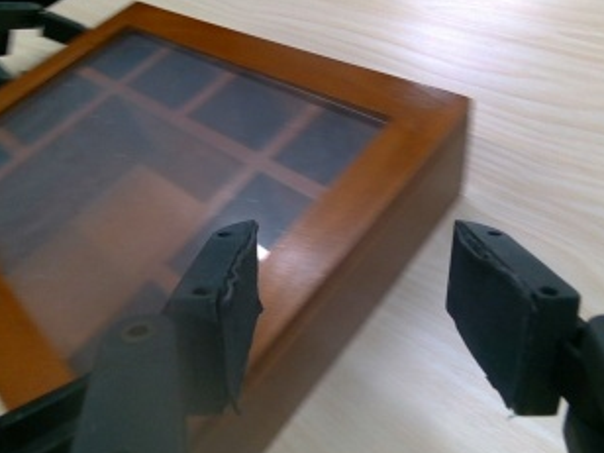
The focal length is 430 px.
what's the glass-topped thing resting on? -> a pale wooden surface
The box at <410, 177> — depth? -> Approx. 164 millimetres
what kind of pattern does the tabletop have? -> light wood grain
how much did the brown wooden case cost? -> can't tell its price from the photo.
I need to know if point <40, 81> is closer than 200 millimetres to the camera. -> No
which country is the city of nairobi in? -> kenya
